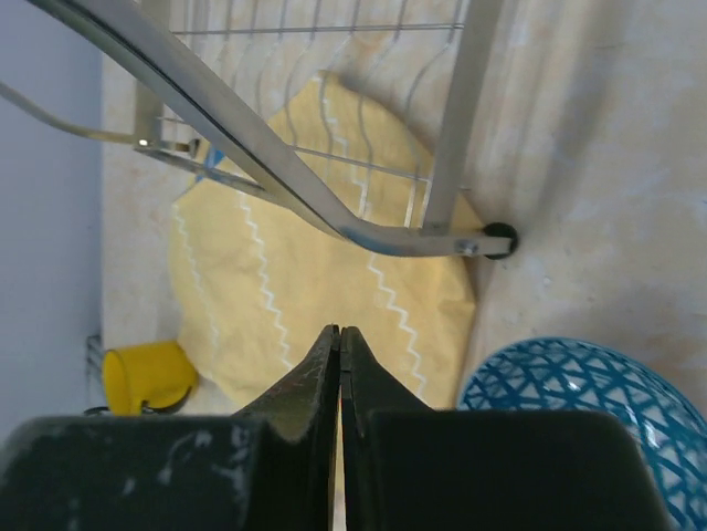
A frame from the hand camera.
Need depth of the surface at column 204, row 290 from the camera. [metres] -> I'd estimate 0.493 metres.
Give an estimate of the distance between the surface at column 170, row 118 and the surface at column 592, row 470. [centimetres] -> Best guess: 50.4 centimetres.
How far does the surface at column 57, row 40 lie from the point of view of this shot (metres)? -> I'd estimate 0.682 metres.
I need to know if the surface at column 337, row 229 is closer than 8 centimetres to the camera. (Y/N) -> N
